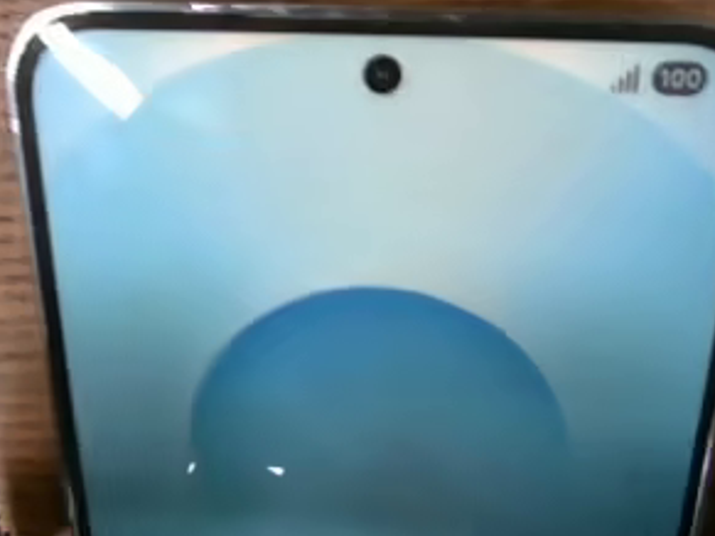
Prompt: please estimate depth for the surface at (x=534, y=480)
Report lengths in mm. No need to be exact. Don't use digits.
Response: ninety-two millimetres

Prompt: What depth would a depth sensor at the camera report for the surface at (x=509, y=286), in mm? No need to be exact. Don't use digits.
Response: eighty-five millimetres

Prompt: Along the viewing direction, how far away is the phone at (x=386, y=384), in mm? No need to be exact. Don't use digits.
Response: eighty-nine millimetres

Prompt: Q: distance between the surface at (x=534, y=480) and the surface at (x=168, y=178), in mm? No need to be exact. Don't use digits.
Response: fifty-three millimetres

Prompt: What is the depth value of the surface at (x=187, y=161), in mm? No need to be exact. Don't use digits.
Response: eighty-three millimetres

Prompt: From this vantage point, how far off is the surface at (x=497, y=520), in mm? No need to be exact. Don't use digits.
Response: ninety-four millimetres

Prompt: depth from camera for the surface at (x=168, y=178)
Report lengths in mm. No need to be exact. Don't use digits.
Response: eighty-four millimetres

